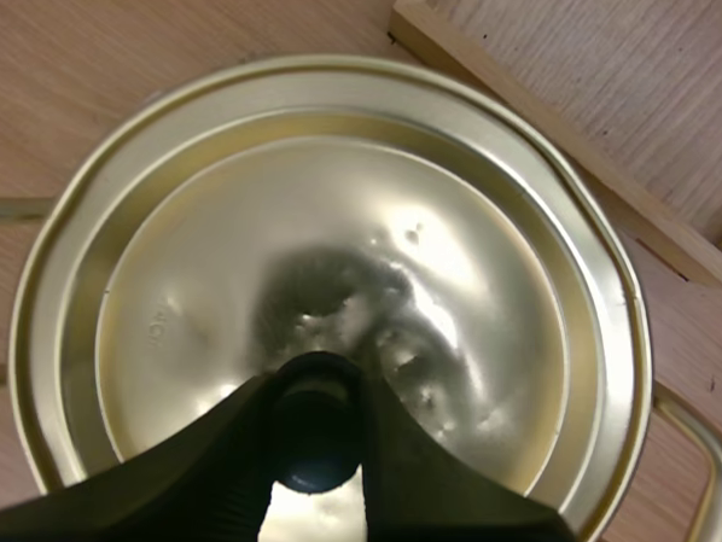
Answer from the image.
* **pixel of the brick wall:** not found
* **the lid at x=456, y=231 distance to camera:** 123 mm
* **depth to pixel x=351, y=429:** 104 mm
